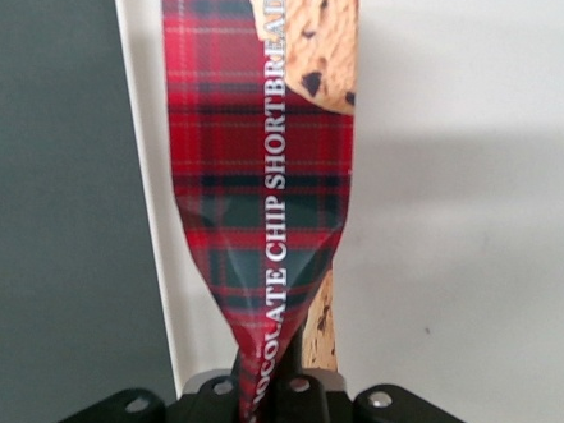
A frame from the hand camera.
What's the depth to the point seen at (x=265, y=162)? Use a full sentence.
From the lens, the point seen at (x=265, y=162) is about 3.7 inches away.
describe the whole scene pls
A red and dark green tartan wrapper with white chocolate chip shortbread lettering and cookie pictures runs down the middle of the view, narrowing toward black gripper jaws at the bottom edge. Behind it is a plain white surface, possibly a tray, with a soft shadow on the right. The left side of the frame is a flat dark grey-green surface.
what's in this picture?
A red tartan chocolate chip shortbread packet at the jaws of a black gripper, over a white surface with a dark grey area to the left.
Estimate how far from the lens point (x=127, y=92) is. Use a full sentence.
From the viewpoint of this photo, point (x=127, y=92) is 7.2 inches away.
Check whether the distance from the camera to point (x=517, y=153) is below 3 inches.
no
